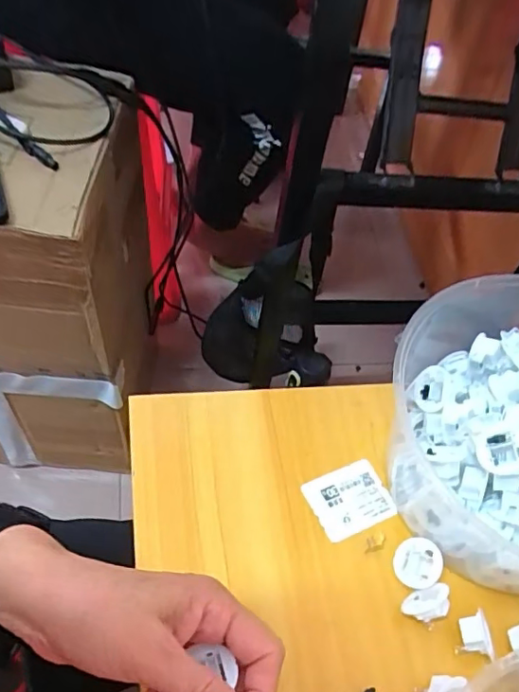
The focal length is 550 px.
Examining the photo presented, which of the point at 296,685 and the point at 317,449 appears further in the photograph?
the point at 317,449

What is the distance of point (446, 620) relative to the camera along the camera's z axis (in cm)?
32.8

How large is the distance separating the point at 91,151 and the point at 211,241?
55.9cm

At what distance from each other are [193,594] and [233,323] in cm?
61.4

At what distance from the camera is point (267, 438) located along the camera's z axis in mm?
406

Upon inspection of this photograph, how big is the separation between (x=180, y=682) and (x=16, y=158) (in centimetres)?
56.6

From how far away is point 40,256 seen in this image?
0.570 metres

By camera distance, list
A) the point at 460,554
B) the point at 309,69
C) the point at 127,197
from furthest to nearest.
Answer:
1. the point at 309,69
2. the point at 127,197
3. the point at 460,554

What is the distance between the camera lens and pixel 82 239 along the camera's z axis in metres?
0.558

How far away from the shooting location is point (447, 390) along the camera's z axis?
1.292ft

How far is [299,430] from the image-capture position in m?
0.418

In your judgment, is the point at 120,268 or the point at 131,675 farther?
the point at 120,268

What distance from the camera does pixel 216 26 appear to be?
33.18 inches

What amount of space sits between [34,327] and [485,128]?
1033mm

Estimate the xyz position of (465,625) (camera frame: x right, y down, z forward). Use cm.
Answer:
(13.2, 17.7, 31.3)

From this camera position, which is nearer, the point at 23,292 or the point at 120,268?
the point at 23,292

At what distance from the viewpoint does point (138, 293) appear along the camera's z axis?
85.1 centimetres

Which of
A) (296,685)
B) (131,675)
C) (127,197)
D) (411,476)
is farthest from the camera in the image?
(127,197)

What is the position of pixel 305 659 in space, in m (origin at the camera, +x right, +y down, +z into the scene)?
(0.028, 0.191, 0.300)

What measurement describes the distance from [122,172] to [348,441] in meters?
0.428

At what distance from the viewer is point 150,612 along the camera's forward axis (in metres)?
0.227

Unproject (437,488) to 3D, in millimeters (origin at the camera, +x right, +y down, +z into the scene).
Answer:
(120, 98, 352)

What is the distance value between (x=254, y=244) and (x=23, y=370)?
1.921ft
